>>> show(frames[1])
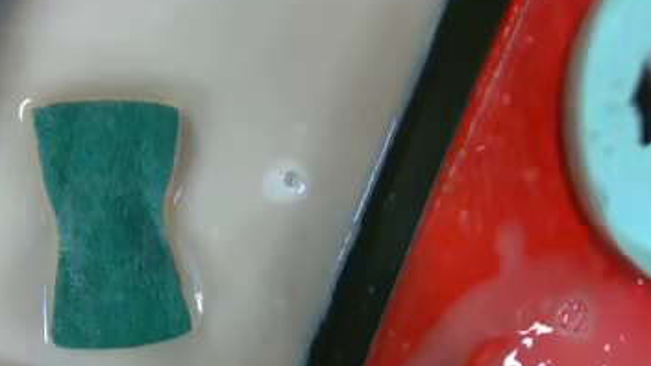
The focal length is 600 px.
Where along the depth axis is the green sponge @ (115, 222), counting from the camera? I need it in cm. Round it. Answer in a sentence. From the viewpoint of this photo, the green sponge @ (115, 222) is 22 cm away.
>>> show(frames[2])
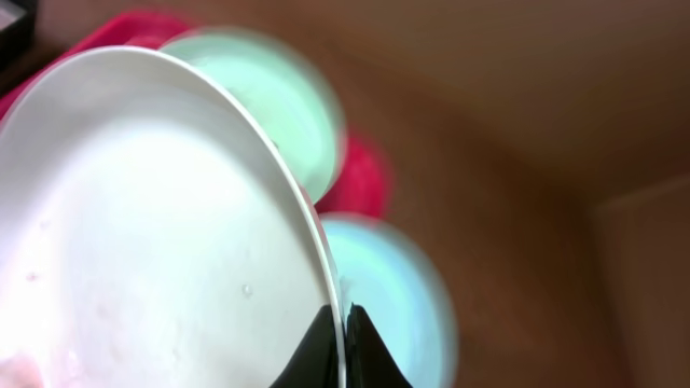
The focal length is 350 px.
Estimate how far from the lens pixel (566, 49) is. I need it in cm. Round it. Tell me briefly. The image puts pixel (566, 49) at a depth of 49 cm.
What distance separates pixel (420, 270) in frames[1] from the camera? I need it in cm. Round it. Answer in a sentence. The distance from the camera to pixel (420, 270) in frames[1] is 28 cm.
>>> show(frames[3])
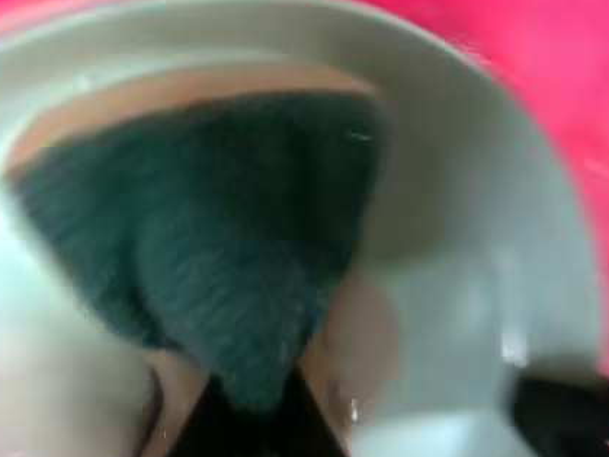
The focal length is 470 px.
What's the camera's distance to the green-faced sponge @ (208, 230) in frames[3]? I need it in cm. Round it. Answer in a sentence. The image puts the green-faced sponge @ (208, 230) in frames[3] at a depth of 9 cm.
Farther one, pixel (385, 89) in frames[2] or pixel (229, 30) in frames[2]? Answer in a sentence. Given pixel (385, 89) in frames[2] and pixel (229, 30) in frames[2], the farther one from the lens is pixel (385, 89) in frames[2].
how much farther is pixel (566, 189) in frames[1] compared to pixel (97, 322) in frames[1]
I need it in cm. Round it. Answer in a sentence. The distance from the camera to pixel (566, 189) in frames[1] exceeds that to pixel (97, 322) in frames[1] by 9 cm.
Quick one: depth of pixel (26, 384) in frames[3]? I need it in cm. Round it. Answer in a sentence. From where the picture was taken, pixel (26, 384) in frames[3] is about 9 cm away.
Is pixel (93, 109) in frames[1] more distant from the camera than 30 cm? no
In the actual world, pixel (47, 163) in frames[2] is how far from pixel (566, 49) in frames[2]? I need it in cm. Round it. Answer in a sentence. The vector from pixel (47, 163) in frames[2] to pixel (566, 49) in frames[2] has a length of 60 cm.
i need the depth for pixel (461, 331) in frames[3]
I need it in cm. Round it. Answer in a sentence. From the lens, pixel (461, 331) in frames[3] is about 13 cm away.
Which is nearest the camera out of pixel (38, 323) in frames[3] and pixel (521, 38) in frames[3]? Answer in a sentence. Of pixel (521, 38) in frames[3] and pixel (38, 323) in frames[3], the one nearer the lens is pixel (38, 323) in frames[3].
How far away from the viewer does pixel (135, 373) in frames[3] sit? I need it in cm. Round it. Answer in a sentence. Pixel (135, 373) in frames[3] appears at a camera distance of 10 cm.
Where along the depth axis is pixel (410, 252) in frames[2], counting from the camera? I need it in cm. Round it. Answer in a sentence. In camera coordinates, pixel (410, 252) in frames[2] has a depth of 38 cm.
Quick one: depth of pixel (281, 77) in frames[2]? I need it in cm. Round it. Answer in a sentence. The distance from the camera to pixel (281, 77) in frames[2] is 37 cm.
